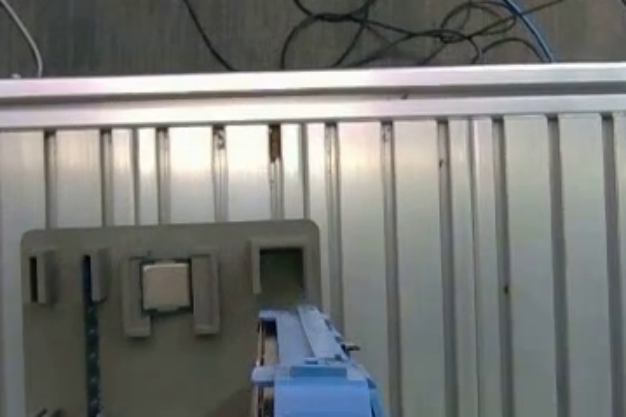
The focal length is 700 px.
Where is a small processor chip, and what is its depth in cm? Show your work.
Location: (168, 287)
Opposite edges: (166, 260), (166, 311)
Apparent span = 311 - 260 = 51 px
Real span ≈ 3.4 cm
Depth = focal length × real span / apparent span = 700 × 3.4 / 51 = 46.7 cm
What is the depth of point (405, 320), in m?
0.491
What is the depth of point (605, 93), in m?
0.499
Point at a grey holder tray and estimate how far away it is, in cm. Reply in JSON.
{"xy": [63, 316], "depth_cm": 47.9}
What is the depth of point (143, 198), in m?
0.492
